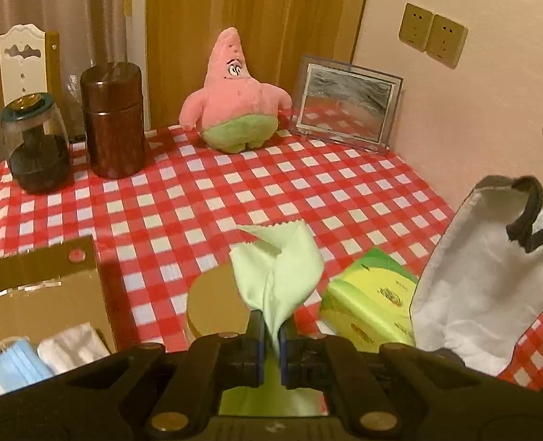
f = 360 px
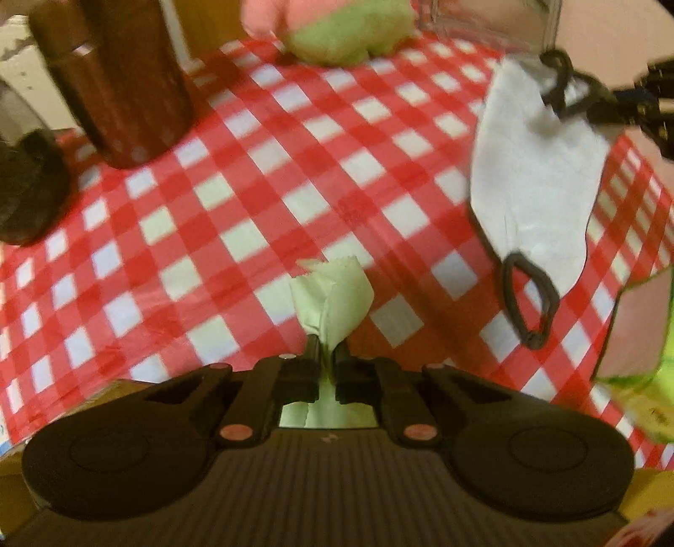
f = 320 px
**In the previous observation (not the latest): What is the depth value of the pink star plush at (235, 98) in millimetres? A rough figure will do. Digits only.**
636

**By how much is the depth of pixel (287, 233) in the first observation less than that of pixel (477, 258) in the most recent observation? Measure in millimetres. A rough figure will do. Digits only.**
57

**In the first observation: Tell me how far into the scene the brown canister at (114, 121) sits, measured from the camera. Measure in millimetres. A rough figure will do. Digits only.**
554

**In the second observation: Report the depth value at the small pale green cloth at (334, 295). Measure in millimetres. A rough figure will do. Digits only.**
146

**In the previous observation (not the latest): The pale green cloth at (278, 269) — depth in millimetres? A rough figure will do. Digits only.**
147

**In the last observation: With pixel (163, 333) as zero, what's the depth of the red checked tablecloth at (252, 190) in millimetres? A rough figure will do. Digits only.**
45

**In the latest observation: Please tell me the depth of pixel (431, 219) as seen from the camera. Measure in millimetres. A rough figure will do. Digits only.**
228

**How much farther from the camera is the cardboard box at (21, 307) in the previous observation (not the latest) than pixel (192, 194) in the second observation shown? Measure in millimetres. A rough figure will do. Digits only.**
157

